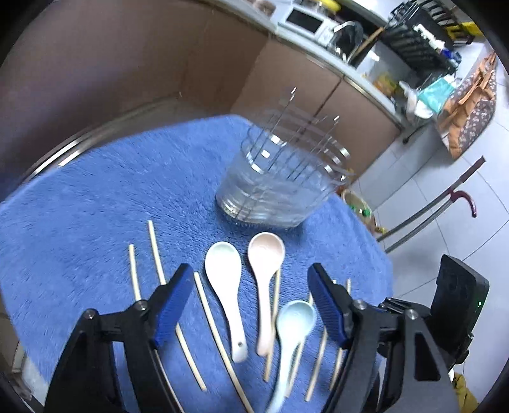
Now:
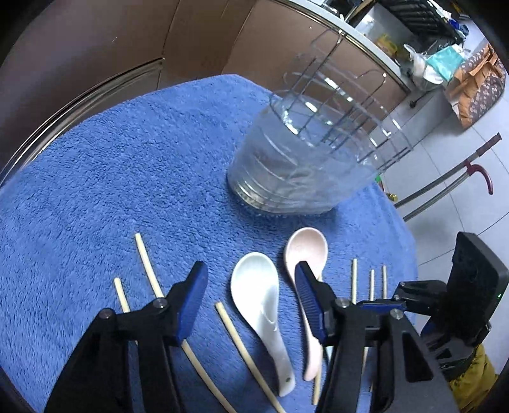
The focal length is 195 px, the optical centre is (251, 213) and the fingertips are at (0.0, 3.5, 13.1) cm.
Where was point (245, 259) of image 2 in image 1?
[217, 245]
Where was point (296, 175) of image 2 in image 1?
[255, 192]
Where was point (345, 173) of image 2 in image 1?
[294, 192]
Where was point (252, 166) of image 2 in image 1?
[230, 187]
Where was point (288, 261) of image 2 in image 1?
[250, 255]
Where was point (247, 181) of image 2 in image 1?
[227, 197]
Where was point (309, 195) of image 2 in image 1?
[270, 209]
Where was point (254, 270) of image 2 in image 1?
[224, 254]
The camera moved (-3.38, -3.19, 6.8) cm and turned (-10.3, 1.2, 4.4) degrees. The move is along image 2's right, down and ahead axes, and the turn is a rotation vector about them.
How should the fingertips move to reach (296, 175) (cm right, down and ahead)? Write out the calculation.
Match in image 1: (255, 192)
Lens distortion: small
With the camera's turn undone = (255, 192) rotated by (10.3, -1.2, -4.4) degrees = (248, 155)
Shift in x = 248 - 296 = -48 px
Pixels from centre = 248 - 251 = -3 px
Depth = (focal length * move right - pixels from centre * move ahead) / shift = (195 * (-3.38) - (-3) * 6.8) / (-48) = (-659.1 - (-20.4)) / (-48) = -638.7 / (-48) = 13.3 cm
Right of the camera = (x - centre x) * depth / focal length = (296 - 251) * 13.3 / 195 = 3.1 cm
Down from the camera = (y - centre y) * depth / focal length = (175 - 213) * 13.3 / 195 = -2.6 cm
Offset = (right, down, depth) - fingertips = (3.1, -2.6, 13.3) - (0.0, 3.5, 13.1) = (3.1, -6.1, 0.2) cm
If I closed now, would that point be between the fingertips? no
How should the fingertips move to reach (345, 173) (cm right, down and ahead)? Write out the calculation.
Match in image 1: (294, 192)
Lens distortion: too large to triangulate
Estimated depth ~ 14.0 cm
Right of the camera ~ 7.4 cm
Down from the camera ~ -3.2 cm
Offset = (right, down, depth) - fingertips = (7.4, -3.2, 14.0) - (0.0, 3.5, 13.1) = (7.4, -6.7, 0.9) cm
If I closed now, would that point be between the fingertips? no
